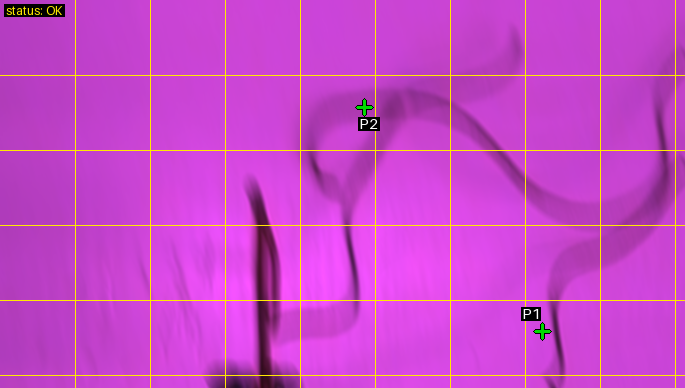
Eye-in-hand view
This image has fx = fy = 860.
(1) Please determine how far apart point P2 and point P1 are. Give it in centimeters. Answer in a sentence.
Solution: The distance is about 10.5 cm.
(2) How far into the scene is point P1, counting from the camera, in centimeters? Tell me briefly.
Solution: Somewhere near 31.0 cm.
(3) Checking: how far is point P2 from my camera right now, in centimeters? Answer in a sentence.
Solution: It's roughly 28.7 cm from the lens.
